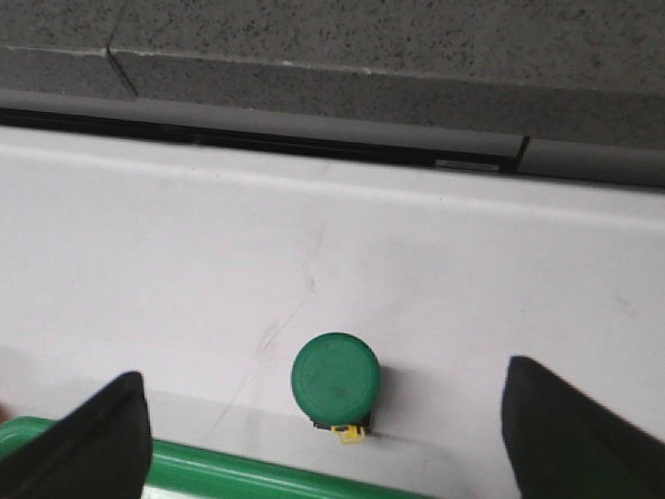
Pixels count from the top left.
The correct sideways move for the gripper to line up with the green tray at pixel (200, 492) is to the left.
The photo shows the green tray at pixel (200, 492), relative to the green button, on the left.
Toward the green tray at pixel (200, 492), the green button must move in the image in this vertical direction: down.
